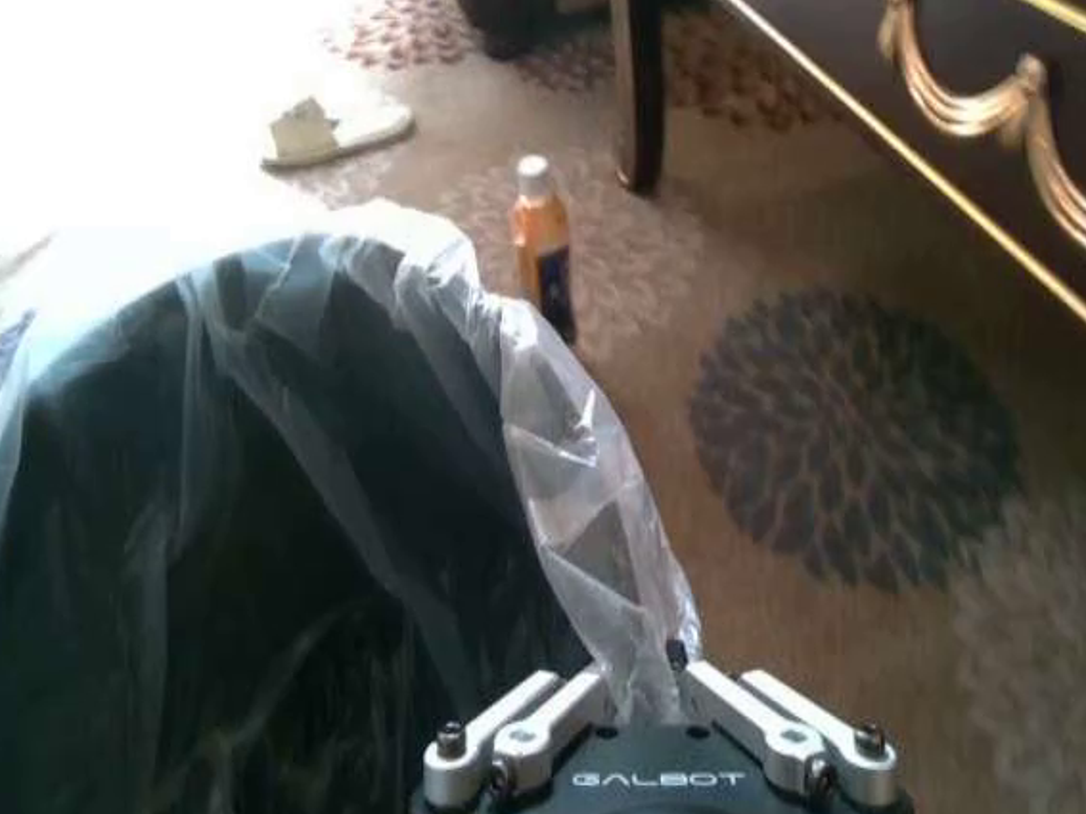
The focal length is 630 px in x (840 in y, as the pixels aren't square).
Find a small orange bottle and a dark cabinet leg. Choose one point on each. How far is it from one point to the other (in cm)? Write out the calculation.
Small orange bottle: at (537, 215), depth ≈ 64.3 cm
Dark cabinet leg: at (648, 62), depth ≈ 87.7 cm
Difference in the image plane ≈ 26.4 cm
Depth difference = 87.7 - 64.3 = 23.4 cm
Straight-line distance = √(difference in the image plane² + depth difference²) = √(26.4² + 23.4²) = 35.3 cm
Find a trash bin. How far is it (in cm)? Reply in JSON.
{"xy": [313, 489], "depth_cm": 20.4}
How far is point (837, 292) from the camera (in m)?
0.838
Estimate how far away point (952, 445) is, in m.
0.686
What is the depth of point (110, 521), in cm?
17.7
